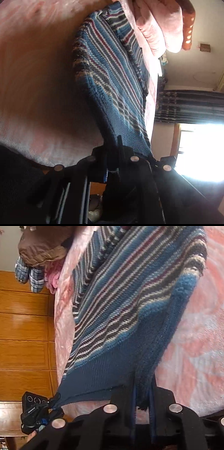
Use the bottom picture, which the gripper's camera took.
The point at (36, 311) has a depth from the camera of 222.1 centimetres.
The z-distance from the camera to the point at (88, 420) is 7.5 centimetres.
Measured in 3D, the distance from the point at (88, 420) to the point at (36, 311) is 243.6 centimetres.
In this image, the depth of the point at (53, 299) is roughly 241.5 centimetres.
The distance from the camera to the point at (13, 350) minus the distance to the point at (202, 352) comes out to 169.7 centimetres.
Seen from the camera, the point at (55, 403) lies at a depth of 37.4 centimetres.
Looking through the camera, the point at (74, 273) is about 63.8 centimetres away.
